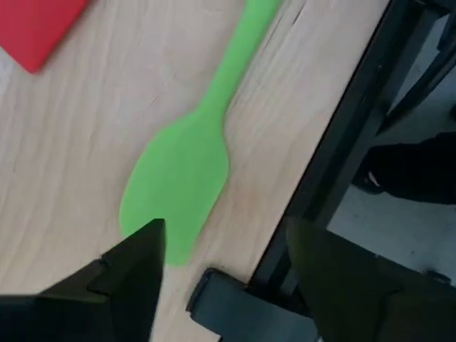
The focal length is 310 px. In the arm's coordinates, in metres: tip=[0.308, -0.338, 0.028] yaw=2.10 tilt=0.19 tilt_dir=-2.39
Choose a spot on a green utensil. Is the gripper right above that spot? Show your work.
Green utensil: at (180, 170)
Where the gripper would land: (221, 212)
Offset right in the image ≈ -0.017 m
Offset up in the image ≈ 0.018 m
Image right, in the arm's axes = (cos(yaw), sin(yaw)) = (cos(2.10), sin(2.10)) = (-0.505, 0.863)
Image up, in the arm's axes = (-sin(yaw), cos(yaw)) = (-0.863, -0.505)
Move = offset right × image right + offset up × image up = -0.017 × (-0.505, 0.863) + 0.018 × (-0.863, -0.505) = (-0.007, -0.024) m
Goal = tip + move = (0.308, -0.338) + (-0.007, -0.024) = (0.301, -0.362) m
Distance to move = √((-0.007)² + (-0.024)²) = 0.025 m
Lined up (within 0.02 m)? 0.025 ≥ 0.02, so no
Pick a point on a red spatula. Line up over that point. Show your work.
Red spatula: at (27, 24)
Where the gripper would land: (221, 212)
Offset right in the image ≈ -0.081 m
Offset up in the image ≈ 0.077 m
Image right, in the arm's axes = (cos(yaw), sin(yaw)) = (cos(2.10), sin(2.10)) = (-0.505, 0.863)
Image up, in the arm's axes = (-sin(yaw), cos(yaw)) = (-0.863, -0.505)
Move = offset right × image right + offset up × image up = -0.081 × (-0.505, 0.863) + 0.077 × (-0.863, -0.505) = (-0.026, -0.109) m
Goal = tip + move = (0.308, -0.338) + (-0.026, -0.109) = (0.282, -0.447) m
Distance to move = √((-0.026)² + (-0.109)²) = 0.112 m
Lined up to begin with (within 0.02 m)? 0.112 ≥ 0.02, so no
